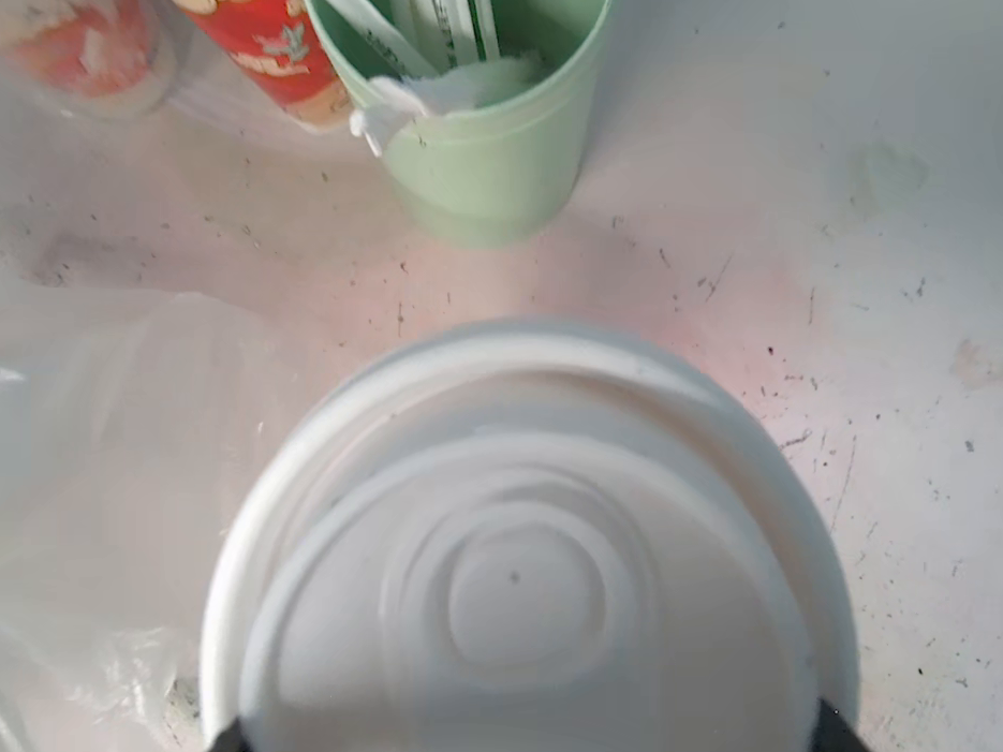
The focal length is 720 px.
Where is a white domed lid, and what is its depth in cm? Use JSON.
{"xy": [528, 687], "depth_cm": 8.2}
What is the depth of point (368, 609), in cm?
8.3
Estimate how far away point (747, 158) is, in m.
0.393
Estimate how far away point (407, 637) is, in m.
0.083
